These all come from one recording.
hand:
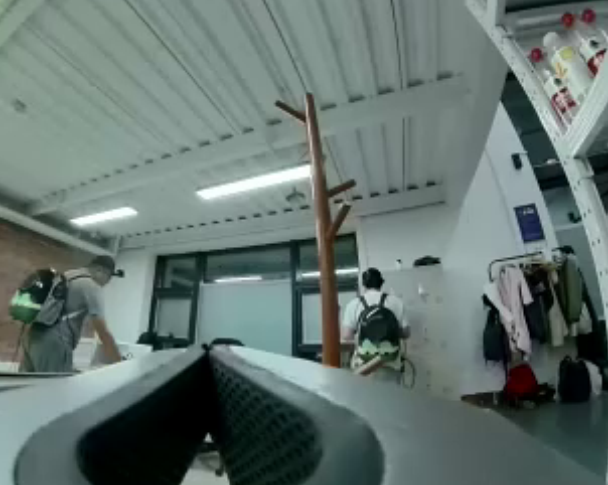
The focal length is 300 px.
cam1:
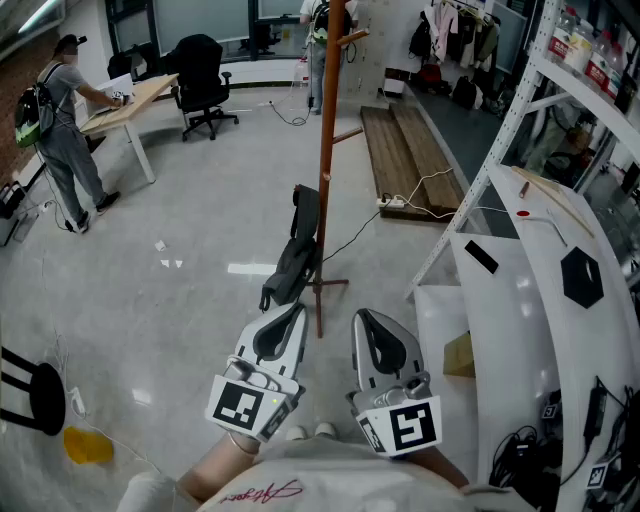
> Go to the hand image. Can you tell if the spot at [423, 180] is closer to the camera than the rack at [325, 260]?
No
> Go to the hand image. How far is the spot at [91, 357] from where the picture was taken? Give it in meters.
2.18 m
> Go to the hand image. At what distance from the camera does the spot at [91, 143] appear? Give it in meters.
2.44 m
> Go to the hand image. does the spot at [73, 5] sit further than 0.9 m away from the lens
Yes
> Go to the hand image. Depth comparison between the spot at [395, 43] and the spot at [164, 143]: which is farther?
The spot at [164, 143]
